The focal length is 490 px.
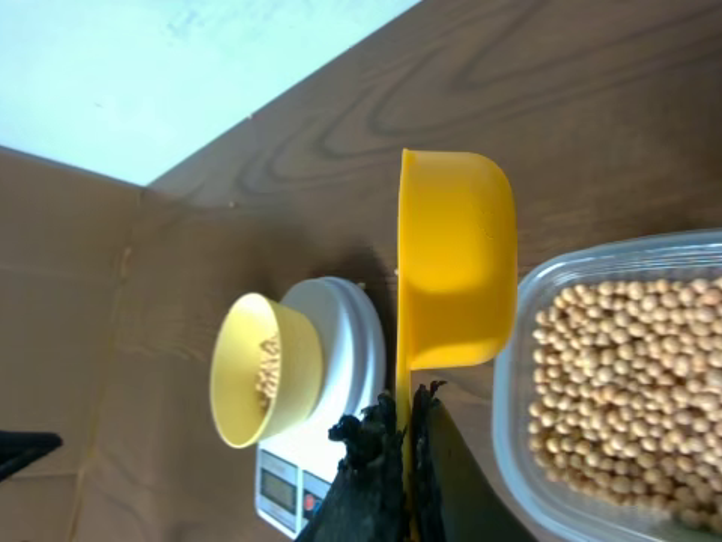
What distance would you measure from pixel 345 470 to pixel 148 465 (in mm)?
788

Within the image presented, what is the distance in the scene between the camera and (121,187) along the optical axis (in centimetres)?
110.3

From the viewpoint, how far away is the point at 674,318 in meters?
0.190

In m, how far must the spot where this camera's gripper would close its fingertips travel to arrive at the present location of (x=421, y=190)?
0.054

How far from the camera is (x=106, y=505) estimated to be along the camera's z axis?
33.97 inches

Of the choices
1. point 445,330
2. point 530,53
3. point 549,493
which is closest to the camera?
point 445,330

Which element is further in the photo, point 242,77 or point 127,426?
point 127,426

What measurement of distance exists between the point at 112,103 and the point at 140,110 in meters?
0.038

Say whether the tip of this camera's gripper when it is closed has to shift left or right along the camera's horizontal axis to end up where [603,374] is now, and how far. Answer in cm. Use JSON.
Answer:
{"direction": "right", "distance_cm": 9.9}

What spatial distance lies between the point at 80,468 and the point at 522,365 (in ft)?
3.530

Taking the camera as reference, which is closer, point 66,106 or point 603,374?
point 603,374

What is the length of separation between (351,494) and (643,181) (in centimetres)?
25.9

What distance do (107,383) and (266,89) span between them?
0.711 metres

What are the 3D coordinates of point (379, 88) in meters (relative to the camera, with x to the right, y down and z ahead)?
(0.019, -0.177, 0.470)

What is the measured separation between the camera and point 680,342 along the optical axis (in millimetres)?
187

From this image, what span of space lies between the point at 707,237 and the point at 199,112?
706 mm

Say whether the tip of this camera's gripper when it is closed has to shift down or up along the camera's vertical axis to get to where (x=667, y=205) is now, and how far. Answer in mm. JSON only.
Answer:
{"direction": "up", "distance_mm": 68}

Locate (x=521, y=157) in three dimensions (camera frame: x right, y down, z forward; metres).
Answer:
(0.109, -0.077, 0.323)

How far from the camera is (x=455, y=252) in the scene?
102 mm

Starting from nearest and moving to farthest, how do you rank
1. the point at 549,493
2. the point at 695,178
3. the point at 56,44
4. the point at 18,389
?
the point at 549,493, the point at 695,178, the point at 56,44, the point at 18,389

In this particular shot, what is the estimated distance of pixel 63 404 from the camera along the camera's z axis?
100.6 centimetres

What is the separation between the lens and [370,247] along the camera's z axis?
1.415 feet

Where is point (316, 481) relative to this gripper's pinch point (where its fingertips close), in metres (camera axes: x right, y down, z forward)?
(-0.041, 0.133, 0.296)

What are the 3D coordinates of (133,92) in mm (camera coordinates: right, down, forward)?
(-318, -250, 699)

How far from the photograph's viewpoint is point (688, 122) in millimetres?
243

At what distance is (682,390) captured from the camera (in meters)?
0.185

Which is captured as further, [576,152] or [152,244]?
[152,244]
